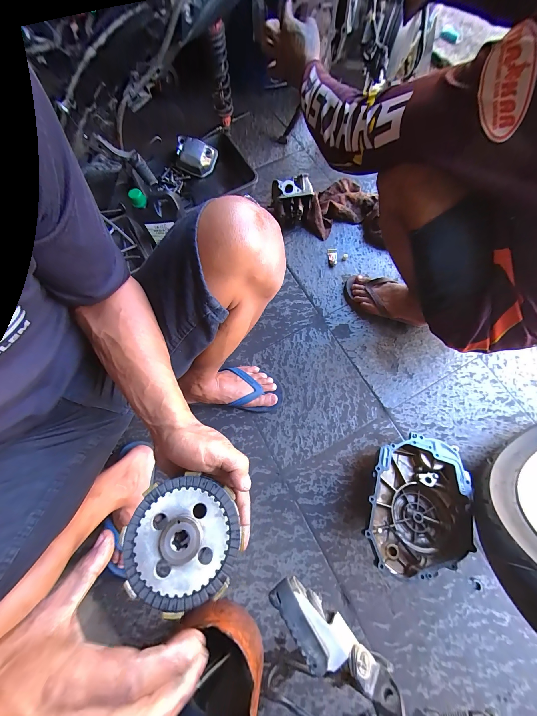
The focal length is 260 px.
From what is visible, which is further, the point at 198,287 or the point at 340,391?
the point at 340,391

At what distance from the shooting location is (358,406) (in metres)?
0.646

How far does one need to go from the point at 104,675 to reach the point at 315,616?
0.205 m

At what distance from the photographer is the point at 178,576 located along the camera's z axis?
0.236 meters

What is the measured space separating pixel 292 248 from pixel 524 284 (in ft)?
1.841

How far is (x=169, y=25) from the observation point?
1.793 ft

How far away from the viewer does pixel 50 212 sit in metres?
0.195

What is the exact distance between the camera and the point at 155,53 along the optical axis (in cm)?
59.9

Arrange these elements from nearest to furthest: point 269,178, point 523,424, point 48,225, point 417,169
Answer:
point 48,225 < point 417,169 < point 523,424 < point 269,178

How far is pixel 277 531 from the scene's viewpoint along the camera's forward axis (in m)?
0.568

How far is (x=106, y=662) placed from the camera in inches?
6.66

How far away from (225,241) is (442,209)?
1.034ft

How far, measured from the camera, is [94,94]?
592 mm

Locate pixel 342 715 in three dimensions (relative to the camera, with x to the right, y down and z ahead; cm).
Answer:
(13.7, 66.1, 47.4)

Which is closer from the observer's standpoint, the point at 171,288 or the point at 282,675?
the point at 171,288

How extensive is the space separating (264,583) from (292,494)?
0.592 ft

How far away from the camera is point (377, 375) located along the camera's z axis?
667 millimetres

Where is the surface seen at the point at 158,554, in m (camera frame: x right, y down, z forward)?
(-0.103, 0.184, 0.240)

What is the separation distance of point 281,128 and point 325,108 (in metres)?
0.787

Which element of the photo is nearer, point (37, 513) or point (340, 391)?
point (37, 513)

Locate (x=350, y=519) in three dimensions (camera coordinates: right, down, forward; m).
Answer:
(0.183, 0.361, 0.574)

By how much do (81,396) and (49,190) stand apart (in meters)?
0.281

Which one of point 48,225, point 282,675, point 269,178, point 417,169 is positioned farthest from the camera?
point 269,178
